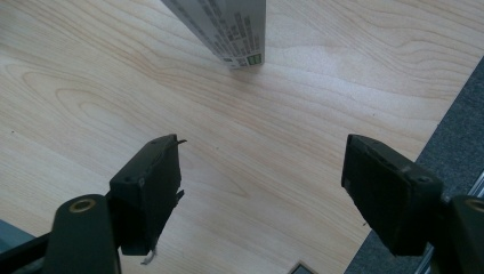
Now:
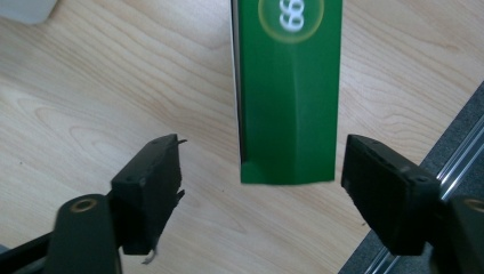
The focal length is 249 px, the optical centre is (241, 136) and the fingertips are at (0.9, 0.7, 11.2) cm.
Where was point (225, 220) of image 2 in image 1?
[223, 183]
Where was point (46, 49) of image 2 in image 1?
[27, 10]
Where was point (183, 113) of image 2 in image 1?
[167, 63]
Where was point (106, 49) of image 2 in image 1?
[84, 3]
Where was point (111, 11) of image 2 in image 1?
out of view
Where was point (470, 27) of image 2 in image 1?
out of view
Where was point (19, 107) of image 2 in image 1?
[7, 74]
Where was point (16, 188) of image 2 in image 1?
[10, 159]
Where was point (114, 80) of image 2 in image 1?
[95, 35]
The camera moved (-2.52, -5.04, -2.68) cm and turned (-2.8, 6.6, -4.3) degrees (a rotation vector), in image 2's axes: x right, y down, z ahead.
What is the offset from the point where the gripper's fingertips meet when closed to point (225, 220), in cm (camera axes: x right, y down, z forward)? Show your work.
Same point in image 1: (223, 183)
Lens distortion: small
Corrected for the turn = (223, 183) rotated by (2.8, -6.6, 4.3) degrees = (191, 169)
Shift in y = 169 − 220 = -51 px
Pixels from centre = 169 − 136 = 33 px
Depth = (focal length × move down − pixels from centre × move ahead) ÷ shift = (249 × (-5.04) − 33 × (-2.68)) ÷ (-51) = (-1254.96 − (-88.44)) ÷ (-51) = -1166.52 ÷ (-51) = 22.9 cm
Right of the camera = (x − centre x) × depth ÷ focal length = (225 − 241) × 22.9 ÷ 249 = -1.5 cm
Down from the camera = (y − centre y) × depth ÷ focal length = (220 − 136) × 22.9 ÷ 249 = 7.7 cm
Offset = (right, down, depth) − fingertips = (-1.5, 7.7, 22.9) − (0.9, 0.7, 11.2) = (-2.4, 7.0, 11.7) cm
Between the fingers? no
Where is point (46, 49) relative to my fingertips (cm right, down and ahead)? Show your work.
Same point in image 1: (27, 10)
Lens distortion: small
Corrected for the turn = (27, 10) rotated by (2.8, -6.6, 4.3) degrees = (-24, -41)
Shift in y = -41 − 49 = -90 px
Pixels from centre = -41 − 136 = -177 px
Depth = (focal length × move down − pixels from centre × move ahead) ÷ shift = (249 × (-5.04) − (-177) × (-2.68)) ÷ (-90) = (-1254.96 − 474.36) ÷ (-90) = -1729.32 ÷ (-90) = 19.2 cm
Right of the camera ≈ -15.3 cm
Down from the camera ≈ -6.8 cm
Offset = (right, down, depth) − fingertips = (-15.3, -6.8, 19.2) − (0.9, 0.7, 11.2) = (-16.2, -7.5, 8.0) cm
Between the fingers? no
